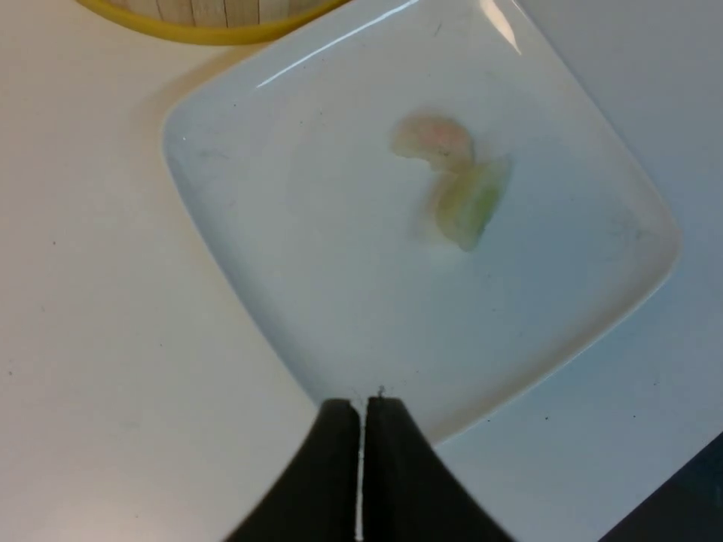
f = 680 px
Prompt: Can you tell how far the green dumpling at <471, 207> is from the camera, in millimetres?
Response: Close to 378 mm.

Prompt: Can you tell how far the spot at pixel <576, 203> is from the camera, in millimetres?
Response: Close to 398 mm.

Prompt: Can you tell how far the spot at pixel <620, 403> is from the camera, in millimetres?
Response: Close to 381 mm.

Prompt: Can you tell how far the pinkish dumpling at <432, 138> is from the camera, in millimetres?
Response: Close to 394 mm.

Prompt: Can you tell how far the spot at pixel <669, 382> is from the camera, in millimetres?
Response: Close to 388 mm.

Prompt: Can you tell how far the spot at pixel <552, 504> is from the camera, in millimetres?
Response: Close to 363 mm.

